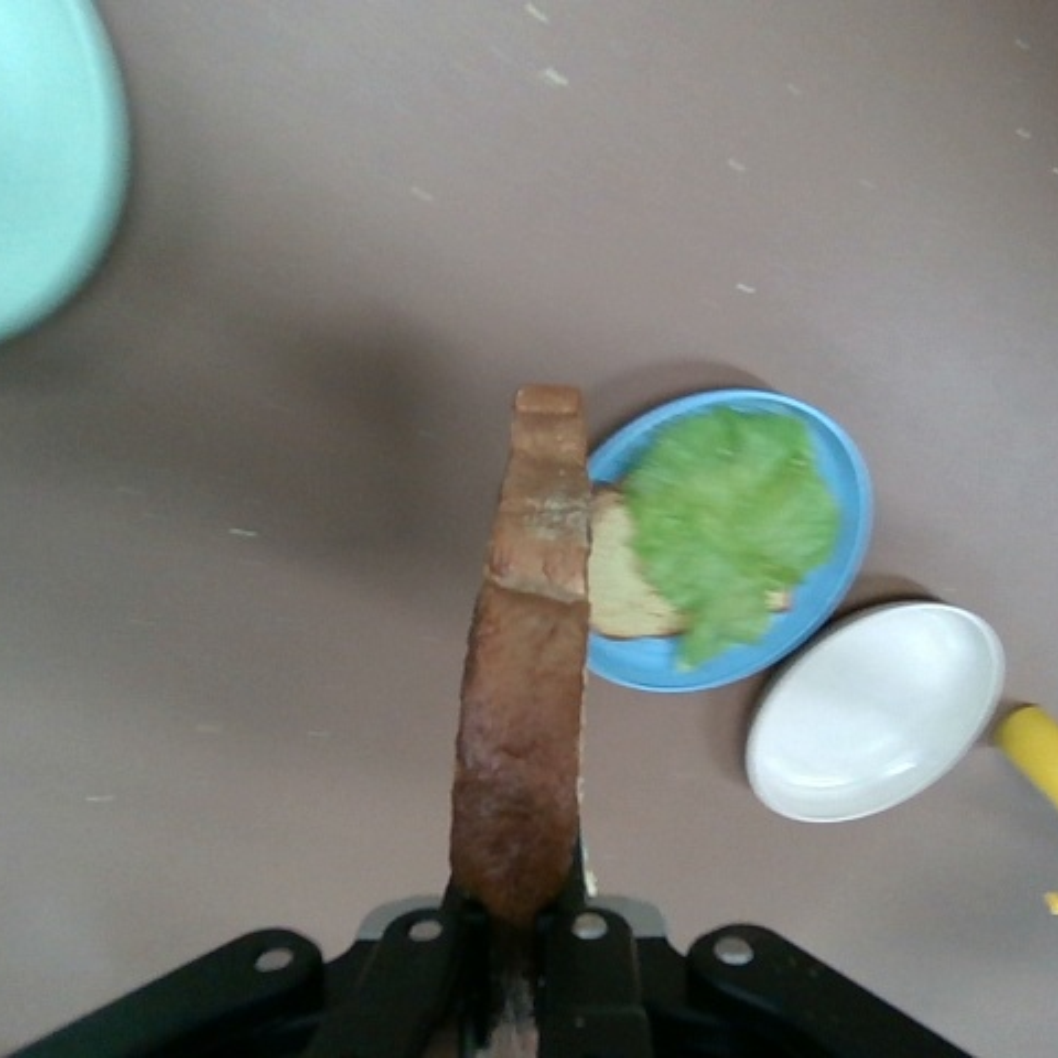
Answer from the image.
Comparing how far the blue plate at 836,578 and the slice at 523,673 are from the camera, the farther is the blue plate.
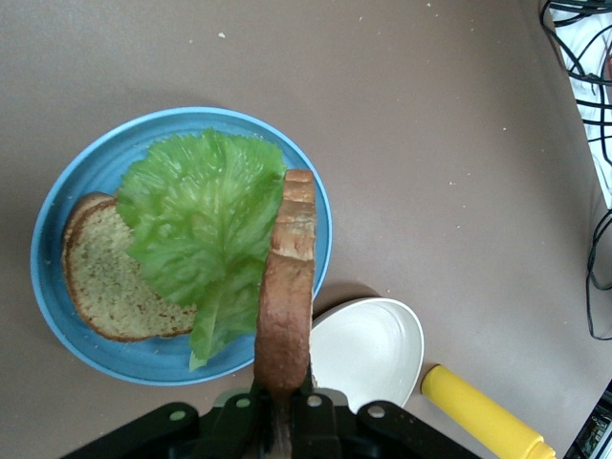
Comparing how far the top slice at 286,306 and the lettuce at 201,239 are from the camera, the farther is the lettuce.
